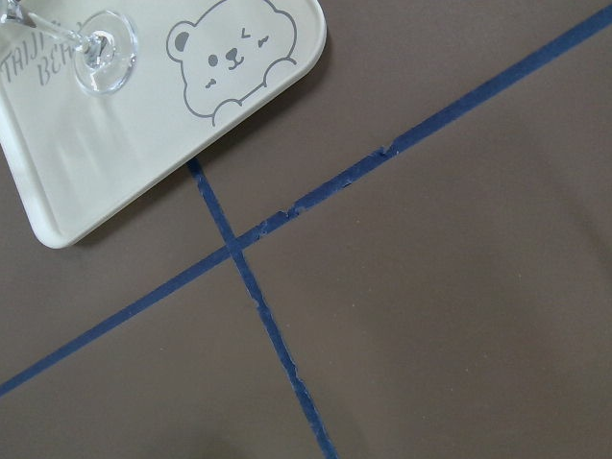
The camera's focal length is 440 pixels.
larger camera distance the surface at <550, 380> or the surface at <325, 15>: the surface at <325, 15>
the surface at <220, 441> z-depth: 0.34 m
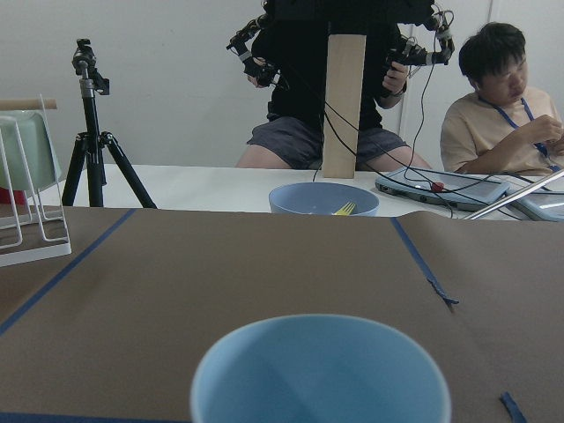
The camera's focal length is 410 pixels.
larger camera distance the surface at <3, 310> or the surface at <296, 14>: the surface at <296, 14>
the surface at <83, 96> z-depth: 0.73 m
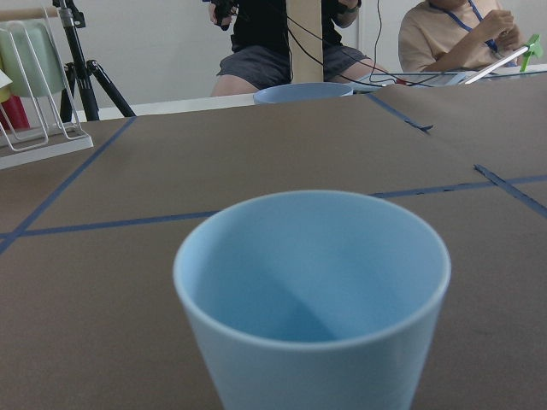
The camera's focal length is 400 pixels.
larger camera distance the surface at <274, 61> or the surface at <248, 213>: the surface at <274, 61>
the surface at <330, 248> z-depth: 0.15 m
